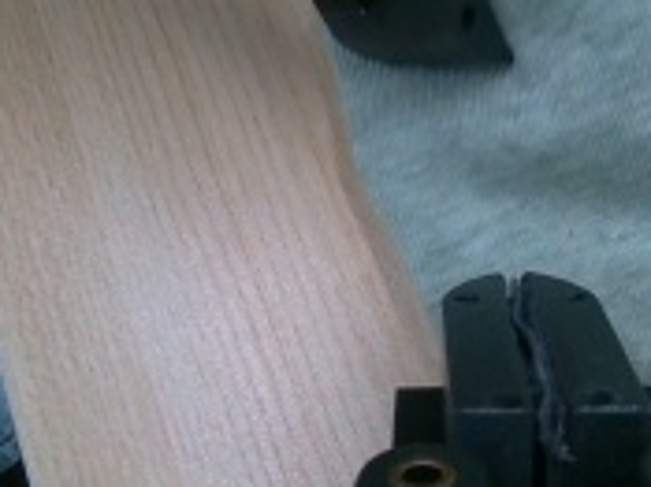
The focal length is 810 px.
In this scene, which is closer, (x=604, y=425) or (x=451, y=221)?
(x=604, y=425)

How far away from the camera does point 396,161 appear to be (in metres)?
0.12

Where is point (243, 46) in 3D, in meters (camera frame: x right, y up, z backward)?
(-0.013, 0.033, -0.140)

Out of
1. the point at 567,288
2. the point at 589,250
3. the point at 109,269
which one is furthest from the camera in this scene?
the point at 109,269

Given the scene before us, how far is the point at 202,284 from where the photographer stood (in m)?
0.13

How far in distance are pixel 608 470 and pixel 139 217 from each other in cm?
9.3

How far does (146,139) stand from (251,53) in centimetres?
2.2

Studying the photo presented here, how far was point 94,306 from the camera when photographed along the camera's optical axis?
132 mm

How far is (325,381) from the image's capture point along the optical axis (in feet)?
0.39

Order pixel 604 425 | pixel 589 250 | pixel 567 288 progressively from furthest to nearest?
1. pixel 589 250
2. pixel 567 288
3. pixel 604 425

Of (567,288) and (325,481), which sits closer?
(567,288)

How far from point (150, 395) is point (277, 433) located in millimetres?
21

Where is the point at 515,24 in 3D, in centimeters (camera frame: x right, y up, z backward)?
(2.9, 3.3, -12.0)

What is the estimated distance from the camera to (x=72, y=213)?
138mm

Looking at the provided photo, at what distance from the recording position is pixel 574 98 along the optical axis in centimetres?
11.6

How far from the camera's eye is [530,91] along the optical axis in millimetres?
118

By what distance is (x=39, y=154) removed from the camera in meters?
0.14

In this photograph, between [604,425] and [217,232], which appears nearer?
[604,425]

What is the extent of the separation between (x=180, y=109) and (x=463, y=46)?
0.168 feet

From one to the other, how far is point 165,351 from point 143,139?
36 mm

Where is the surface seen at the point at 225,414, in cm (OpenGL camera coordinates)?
(-1.4, -2.5, -12.1)

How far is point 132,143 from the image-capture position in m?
0.14

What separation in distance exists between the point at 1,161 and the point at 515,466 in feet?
0.36
